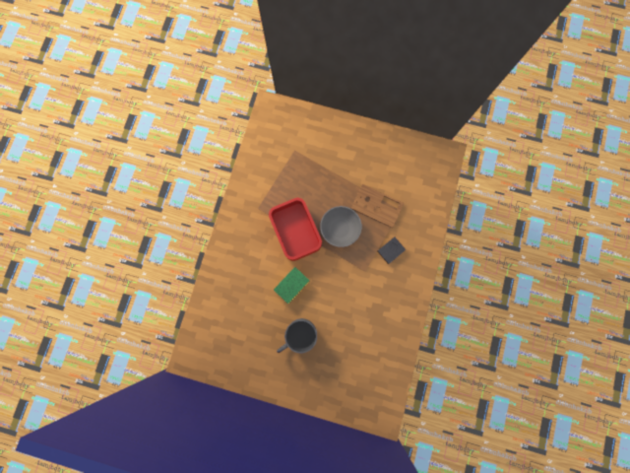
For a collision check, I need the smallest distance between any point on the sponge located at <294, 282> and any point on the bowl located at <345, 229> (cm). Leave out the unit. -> 12
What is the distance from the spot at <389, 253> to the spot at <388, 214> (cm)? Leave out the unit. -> 12
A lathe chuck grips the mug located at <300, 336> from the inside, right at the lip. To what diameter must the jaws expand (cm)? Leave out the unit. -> 8
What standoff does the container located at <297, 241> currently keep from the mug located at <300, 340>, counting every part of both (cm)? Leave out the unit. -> 17
